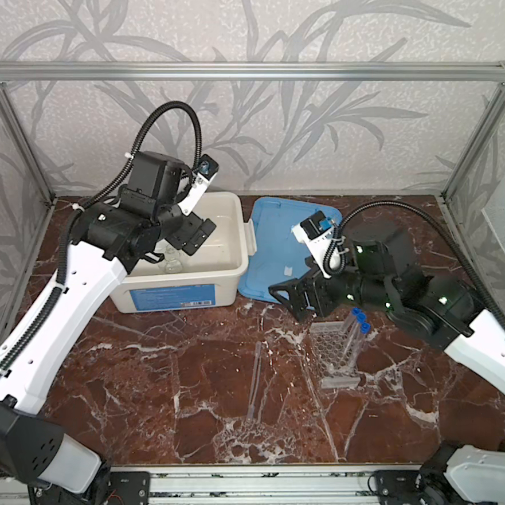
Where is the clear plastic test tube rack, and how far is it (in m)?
(339, 363), 0.894 m
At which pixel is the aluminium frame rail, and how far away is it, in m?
(0, 72), 0.955 m
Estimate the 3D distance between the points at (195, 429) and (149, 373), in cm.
15.3
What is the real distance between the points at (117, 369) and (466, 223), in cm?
102.2
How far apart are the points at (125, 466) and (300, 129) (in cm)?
87.2
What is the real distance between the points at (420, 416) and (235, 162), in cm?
76.5
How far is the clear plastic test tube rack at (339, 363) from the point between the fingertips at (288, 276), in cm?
30.4
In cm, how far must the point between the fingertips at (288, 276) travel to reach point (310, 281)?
10.7
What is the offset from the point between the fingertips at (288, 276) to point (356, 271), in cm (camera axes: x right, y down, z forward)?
8.1, -1.9, -11.5
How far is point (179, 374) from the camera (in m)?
0.900
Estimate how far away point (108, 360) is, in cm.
92.0
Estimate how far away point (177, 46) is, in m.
0.943
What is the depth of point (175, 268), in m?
1.036
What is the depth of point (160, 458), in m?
0.795
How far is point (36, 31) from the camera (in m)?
0.915
